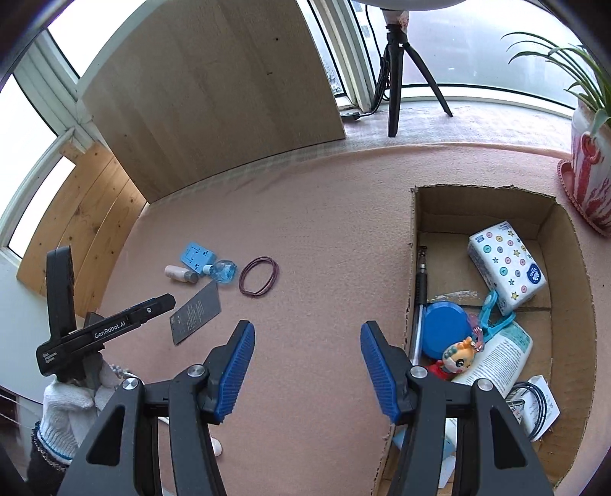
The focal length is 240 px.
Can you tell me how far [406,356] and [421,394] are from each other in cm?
2.2

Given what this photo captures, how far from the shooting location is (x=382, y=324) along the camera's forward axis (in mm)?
203

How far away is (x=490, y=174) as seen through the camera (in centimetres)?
22.7

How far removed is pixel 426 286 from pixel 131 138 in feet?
2.07

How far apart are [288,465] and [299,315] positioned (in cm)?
15.7

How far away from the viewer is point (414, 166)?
276mm

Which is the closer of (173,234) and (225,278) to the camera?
(225,278)

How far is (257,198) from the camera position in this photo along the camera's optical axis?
352 millimetres

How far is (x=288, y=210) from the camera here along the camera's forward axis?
315 mm

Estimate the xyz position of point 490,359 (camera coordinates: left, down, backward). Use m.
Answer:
(-0.138, 0.071, -0.127)

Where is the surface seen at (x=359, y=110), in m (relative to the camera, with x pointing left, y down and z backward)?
(-0.107, -0.315, -0.397)

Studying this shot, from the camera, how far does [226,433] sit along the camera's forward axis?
7.73 inches

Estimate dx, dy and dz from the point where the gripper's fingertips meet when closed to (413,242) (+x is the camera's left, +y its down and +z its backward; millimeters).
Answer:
(-77, -53, -30)

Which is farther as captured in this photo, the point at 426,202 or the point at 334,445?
the point at 426,202

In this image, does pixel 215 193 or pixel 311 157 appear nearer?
pixel 311 157

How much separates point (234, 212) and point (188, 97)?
253 mm

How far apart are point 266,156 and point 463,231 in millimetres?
359

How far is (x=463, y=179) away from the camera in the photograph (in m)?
0.24

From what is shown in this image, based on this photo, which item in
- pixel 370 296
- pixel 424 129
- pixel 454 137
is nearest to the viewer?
pixel 370 296

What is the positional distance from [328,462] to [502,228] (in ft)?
0.87

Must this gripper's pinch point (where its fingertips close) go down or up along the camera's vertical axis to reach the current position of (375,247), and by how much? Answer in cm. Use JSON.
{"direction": "up", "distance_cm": 5.5}

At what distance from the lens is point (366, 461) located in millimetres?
146

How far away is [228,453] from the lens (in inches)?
7.23

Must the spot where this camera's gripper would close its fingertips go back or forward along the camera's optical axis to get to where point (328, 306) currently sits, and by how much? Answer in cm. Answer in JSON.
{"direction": "forward", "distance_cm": 10.1}

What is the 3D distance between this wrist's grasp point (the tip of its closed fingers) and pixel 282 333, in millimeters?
113

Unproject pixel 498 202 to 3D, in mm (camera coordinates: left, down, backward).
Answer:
(-179, -59, -161)

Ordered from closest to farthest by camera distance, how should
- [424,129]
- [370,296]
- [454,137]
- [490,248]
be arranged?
[490,248]
[370,296]
[454,137]
[424,129]
